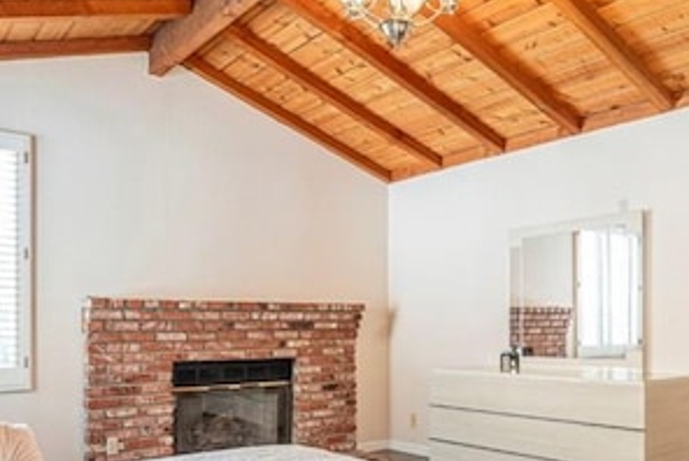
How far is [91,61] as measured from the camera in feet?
17.5

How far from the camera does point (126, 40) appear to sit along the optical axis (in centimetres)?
538

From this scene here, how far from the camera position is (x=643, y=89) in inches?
164

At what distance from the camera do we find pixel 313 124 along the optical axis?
6150 millimetres

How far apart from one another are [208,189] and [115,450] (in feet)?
6.56

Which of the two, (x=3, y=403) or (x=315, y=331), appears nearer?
(x=3, y=403)

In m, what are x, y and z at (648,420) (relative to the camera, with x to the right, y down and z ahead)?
(1.69, 1.05, 3.69)

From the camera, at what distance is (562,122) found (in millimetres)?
4817

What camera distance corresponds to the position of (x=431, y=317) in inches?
239

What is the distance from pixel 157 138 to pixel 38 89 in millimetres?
781

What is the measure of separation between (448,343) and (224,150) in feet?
7.66

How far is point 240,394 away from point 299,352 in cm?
56

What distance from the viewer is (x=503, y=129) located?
5.32m

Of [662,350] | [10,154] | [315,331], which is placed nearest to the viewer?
[662,350]

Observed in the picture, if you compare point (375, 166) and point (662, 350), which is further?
point (375, 166)

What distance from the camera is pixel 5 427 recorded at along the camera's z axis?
2253 mm

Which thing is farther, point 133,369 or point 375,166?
point 375,166

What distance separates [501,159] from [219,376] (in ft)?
8.84

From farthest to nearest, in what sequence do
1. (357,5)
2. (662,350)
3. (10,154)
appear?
(10,154), (662,350), (357,5)

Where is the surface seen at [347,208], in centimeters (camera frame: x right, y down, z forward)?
(6, -17, 636)

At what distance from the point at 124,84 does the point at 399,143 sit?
2.03 meters

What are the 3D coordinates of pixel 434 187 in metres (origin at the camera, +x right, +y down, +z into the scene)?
(0.79, -0.35, 6.16)

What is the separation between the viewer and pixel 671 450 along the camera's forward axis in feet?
12.5
